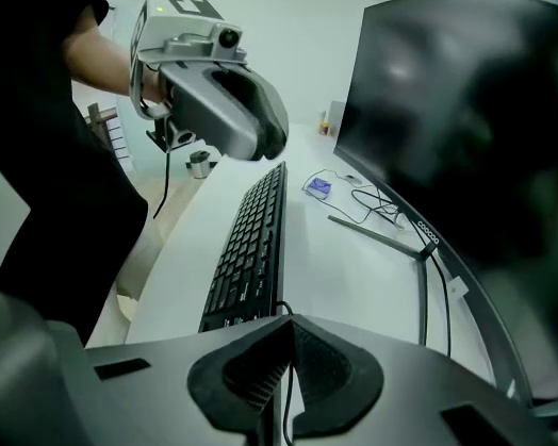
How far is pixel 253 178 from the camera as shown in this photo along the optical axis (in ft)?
1.552

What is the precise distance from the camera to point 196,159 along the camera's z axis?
6.125 ft

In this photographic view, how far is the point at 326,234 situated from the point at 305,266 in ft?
0.313

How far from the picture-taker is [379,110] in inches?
9.22

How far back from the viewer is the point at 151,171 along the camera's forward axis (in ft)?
6.926

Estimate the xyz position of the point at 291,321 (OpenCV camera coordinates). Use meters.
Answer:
(0.008, 0.068, 0.099)

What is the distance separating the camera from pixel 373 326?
0.180m

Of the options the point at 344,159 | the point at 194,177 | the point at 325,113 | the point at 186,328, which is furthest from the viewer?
the point at 194,177

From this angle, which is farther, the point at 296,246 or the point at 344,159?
the point at 344,159

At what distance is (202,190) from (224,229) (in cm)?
16.7

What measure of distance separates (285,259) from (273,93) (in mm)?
225

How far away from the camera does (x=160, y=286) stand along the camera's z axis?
201 millimetres

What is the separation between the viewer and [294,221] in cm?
33.8

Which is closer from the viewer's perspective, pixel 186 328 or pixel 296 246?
pixel 186 328

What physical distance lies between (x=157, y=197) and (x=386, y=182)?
227.0cm

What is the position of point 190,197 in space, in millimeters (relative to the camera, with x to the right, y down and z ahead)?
(-1027, -305, 1750)

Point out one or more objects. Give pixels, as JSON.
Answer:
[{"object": "keyboard", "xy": [251, 247]}]

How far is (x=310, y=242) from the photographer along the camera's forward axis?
0.297 metres
